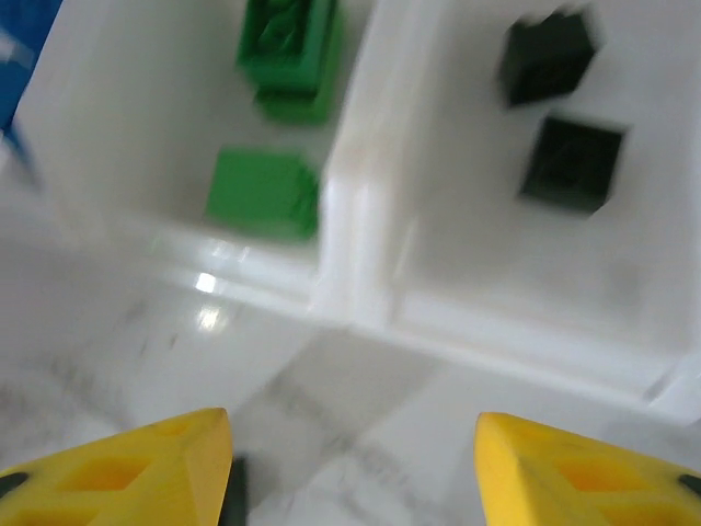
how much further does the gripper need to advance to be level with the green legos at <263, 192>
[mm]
107 mm
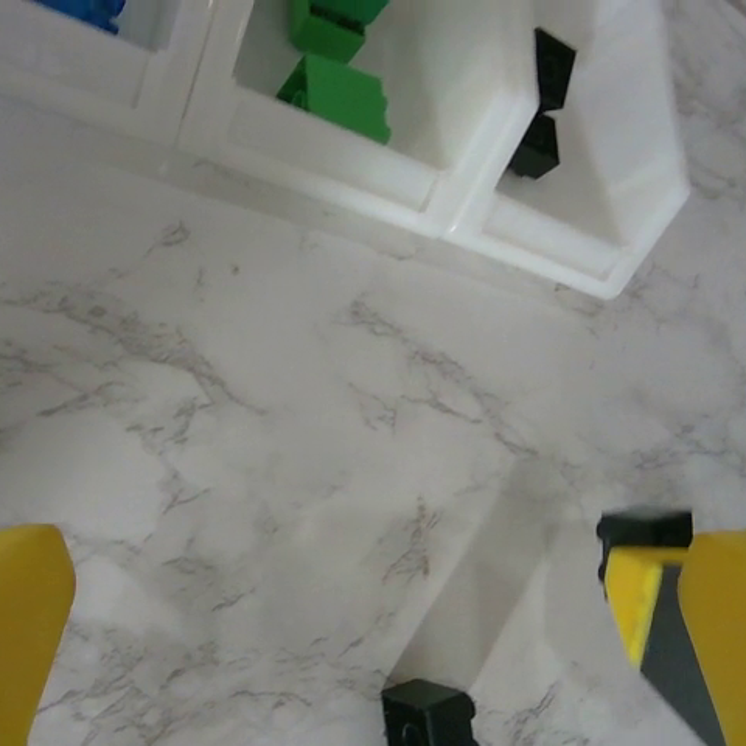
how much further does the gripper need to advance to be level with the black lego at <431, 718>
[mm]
57 mm
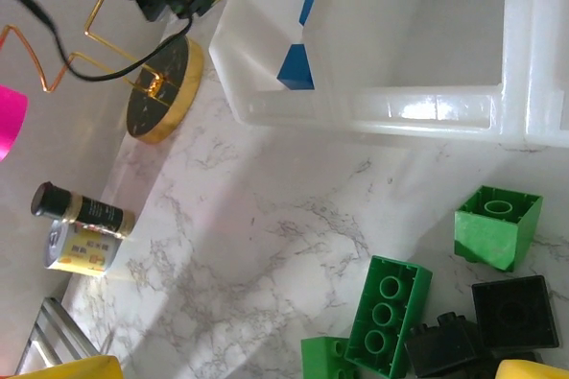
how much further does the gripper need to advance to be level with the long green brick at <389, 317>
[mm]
112 mm
